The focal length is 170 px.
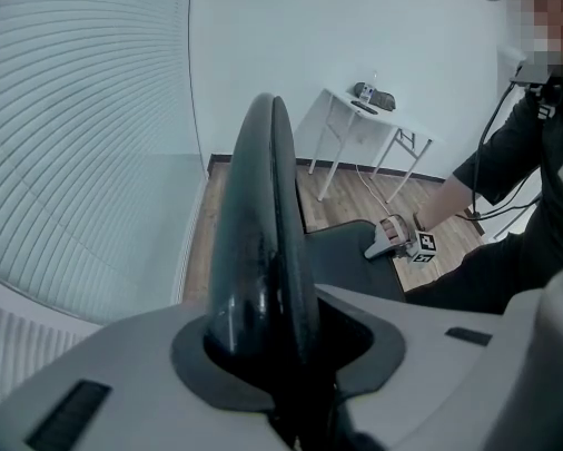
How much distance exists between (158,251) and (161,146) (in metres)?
0.45

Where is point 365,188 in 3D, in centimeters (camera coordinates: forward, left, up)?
(163.9, -89.6, 37.7)

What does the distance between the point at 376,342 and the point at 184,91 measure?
3.598 feet

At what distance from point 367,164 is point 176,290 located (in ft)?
6.87

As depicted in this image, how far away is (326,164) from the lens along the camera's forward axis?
1684 mm

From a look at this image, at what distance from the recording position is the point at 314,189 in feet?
5.01

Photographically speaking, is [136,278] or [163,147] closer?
[136,278]

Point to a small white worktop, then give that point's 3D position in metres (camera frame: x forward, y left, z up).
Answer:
[396,119], at (0.889, -0.811, 0.719)

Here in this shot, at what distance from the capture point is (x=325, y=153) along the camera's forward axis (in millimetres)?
1571

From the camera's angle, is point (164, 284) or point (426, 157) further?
point (426, 157)

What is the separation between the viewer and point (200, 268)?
0.98 metres

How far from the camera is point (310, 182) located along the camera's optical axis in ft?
5.19

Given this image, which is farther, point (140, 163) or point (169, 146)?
point (169, 146)

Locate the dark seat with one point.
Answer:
(342,253)

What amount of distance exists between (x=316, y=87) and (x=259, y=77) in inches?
17.58

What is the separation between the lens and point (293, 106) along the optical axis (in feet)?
3.79

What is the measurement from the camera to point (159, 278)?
0.64 m

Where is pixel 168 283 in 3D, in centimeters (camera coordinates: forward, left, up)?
(72.1, 54.3, -29.2)

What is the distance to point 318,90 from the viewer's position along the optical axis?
1.05 m
